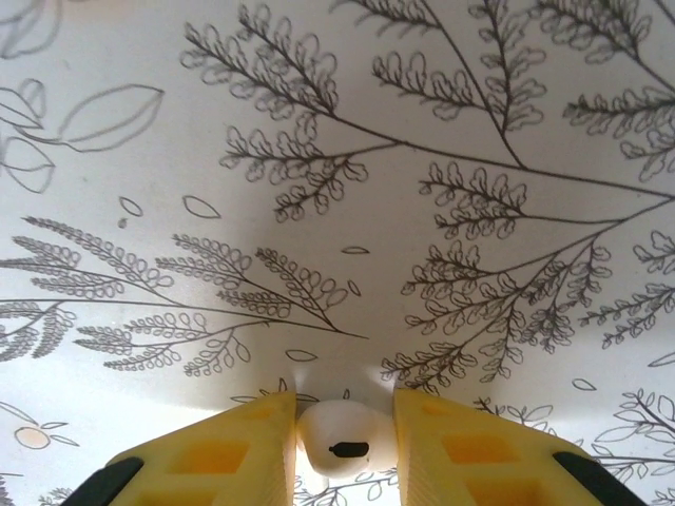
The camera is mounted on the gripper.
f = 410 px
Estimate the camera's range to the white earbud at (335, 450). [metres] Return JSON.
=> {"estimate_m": 0.09}
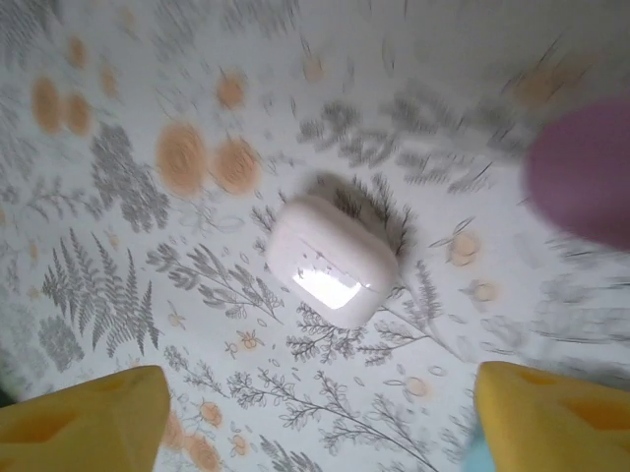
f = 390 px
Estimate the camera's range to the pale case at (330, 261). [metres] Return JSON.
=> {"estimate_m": 0.16}
